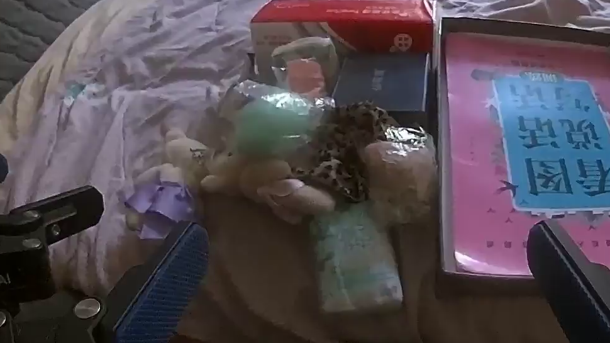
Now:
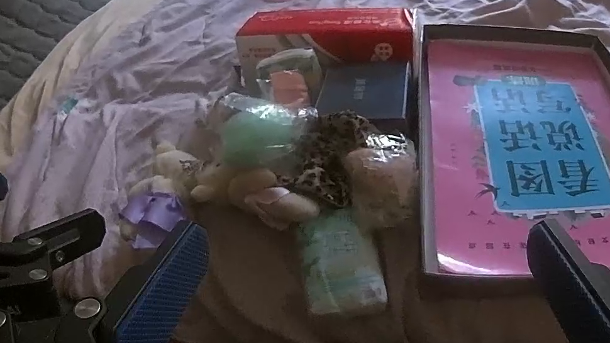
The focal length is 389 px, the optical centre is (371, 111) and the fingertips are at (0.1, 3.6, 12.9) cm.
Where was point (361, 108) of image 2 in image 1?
[380, 100]
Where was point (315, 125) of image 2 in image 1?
[332, 116]
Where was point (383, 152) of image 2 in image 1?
[403, 145]
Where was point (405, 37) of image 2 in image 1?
[425, 28]
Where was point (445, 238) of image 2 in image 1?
[463, 236]
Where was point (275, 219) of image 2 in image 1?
[288, 212]
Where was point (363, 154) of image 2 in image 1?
[382, 147]
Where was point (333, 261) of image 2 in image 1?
[348, 257]
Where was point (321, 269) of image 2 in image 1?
[335, 264]
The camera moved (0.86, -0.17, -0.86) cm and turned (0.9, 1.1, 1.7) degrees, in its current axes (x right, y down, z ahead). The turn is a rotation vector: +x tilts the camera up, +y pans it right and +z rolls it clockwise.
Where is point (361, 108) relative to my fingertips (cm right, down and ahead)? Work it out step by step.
Match in image 1: (380, 100)
Lens distortion: small
Corrected for the turn = (380, 100) rotated by (-0.9, -1.1, -1.7) degrees = (372, 106)
Parallax in x = 372 - 361 = 11 px
Pixels from centre = 372 - 371 = 1 px
Depth = (focal length * move right - pixels from centre * move ahead) / parallax = (389 * 0.86 - 1 * (-0.86)) / 11 = (334.54 - (-0.86)) / 11 = 335.4 / 11 = 30.5 cm
Right of the camera = (x - centre x) * depth / focal length = (361 - 371) * 30.5 / 389 = -0.8 cm
Down from the camera = (y - centre y) * depth / focal length = (108 - 111) * 30.5 / 389 = -0.2 cm
Offset = (right, down, depth) - fingertips = (-0.8, -0.2, 30.5) - (0.1, 3.6, 12.9) = (-0.9, -3.8, 17.6) cm
If I closed now, would that point be between the fingertips? no
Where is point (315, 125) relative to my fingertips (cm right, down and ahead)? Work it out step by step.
Match in image 1: (332, 116)
Lens distortion: small
Corrected for the turn = (332, 116) rotated by (-0.9, -1.1, -1.7) degrees = (325, 123)
Parallax in x = 325 - 315 = 10 px
Pixels from centre = 325 - 371 = -46 px
Depth = (focal length * move right - pixels from centre * move ahead) / parallax = (389 * 0.86 - (-46) * (-0.86)) / 10 = (334.54 - 39.56) / 10 = 294.98 / 10 = 29.5 cm
Right of the camera = (x - centre x) * depth / focal length = (315 - 371) * 29.5 / 389 = -4.2 cm
Down from the camera = (y - centre y) * depth / focal length = (125 - 111) * 29.5 / 389 = 1.1 cm
Offset = (right, down, depth) - fingertips = (-4.2, 1.1, 29.5) - (0.1, 3.6, 12.9) = (-4.3, -2.5, 16.6) cm
If I closed now, would that point be between the fingertips? no
